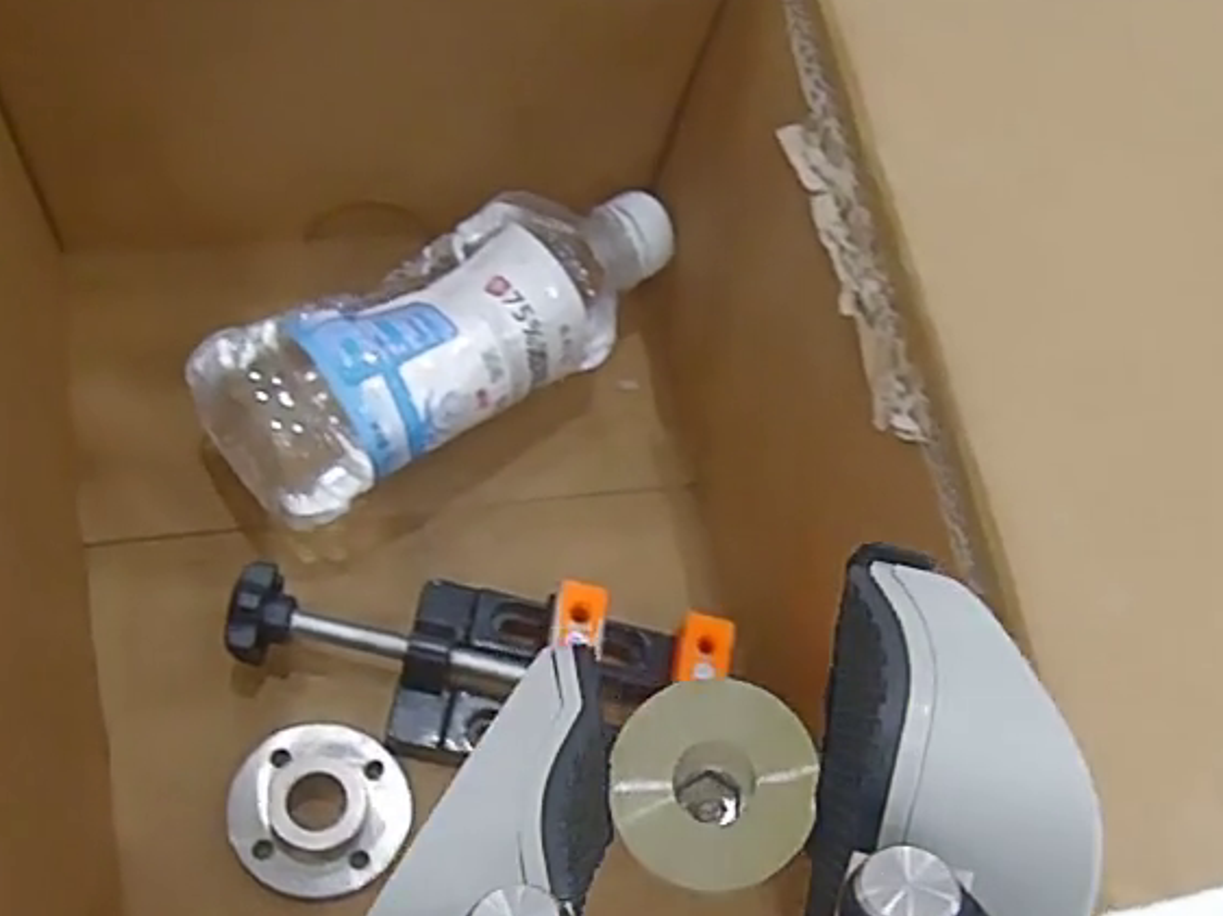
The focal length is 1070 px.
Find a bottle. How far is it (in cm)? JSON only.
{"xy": [323, 399], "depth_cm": 32.6}
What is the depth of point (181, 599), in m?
0.351
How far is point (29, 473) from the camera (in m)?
0.292
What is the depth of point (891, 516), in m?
0.286
